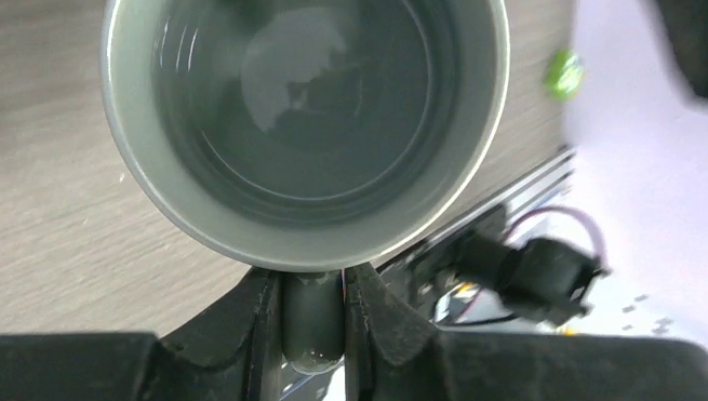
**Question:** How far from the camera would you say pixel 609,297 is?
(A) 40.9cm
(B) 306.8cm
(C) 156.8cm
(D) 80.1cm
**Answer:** (D) 80.1cm

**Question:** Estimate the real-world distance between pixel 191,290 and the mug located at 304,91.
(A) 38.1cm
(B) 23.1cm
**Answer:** (B) 23.1cm

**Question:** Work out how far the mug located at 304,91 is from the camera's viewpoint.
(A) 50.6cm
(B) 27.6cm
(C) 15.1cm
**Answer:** (C) 15.1cm

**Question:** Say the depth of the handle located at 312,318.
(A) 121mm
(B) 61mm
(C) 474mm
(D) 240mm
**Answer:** (A) 121mm

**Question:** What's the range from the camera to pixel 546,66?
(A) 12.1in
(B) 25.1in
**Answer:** (B) 25.1in

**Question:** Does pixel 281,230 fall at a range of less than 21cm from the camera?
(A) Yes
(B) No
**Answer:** (A) Yes

